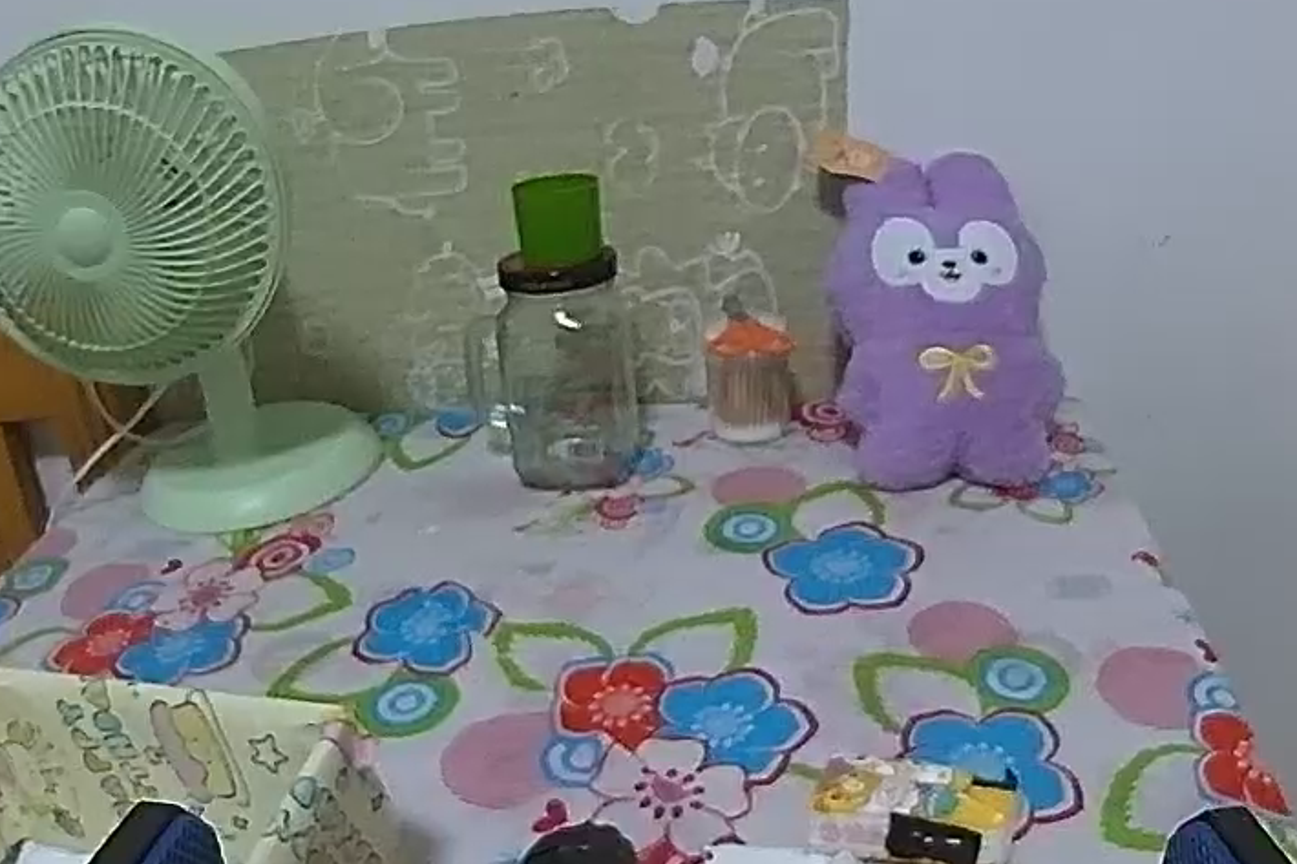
[request] To help a person at the camera spot the purple plush bunny, should I tell them it's right or left of the green desk fan?
[reply] right
[request] If a spotlight sweeping sideways lit the green desk fan first and then the purple plush bunny, which way was it moving, left or right?
[reply] right
